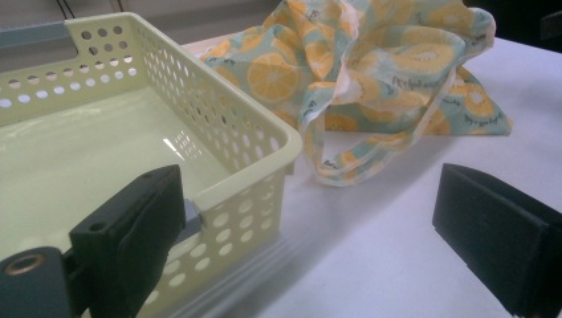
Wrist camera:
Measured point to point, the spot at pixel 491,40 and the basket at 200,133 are 31.3 cm apart.
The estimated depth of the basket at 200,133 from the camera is 26.5 cm.
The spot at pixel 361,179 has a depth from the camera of 23.1 cm.
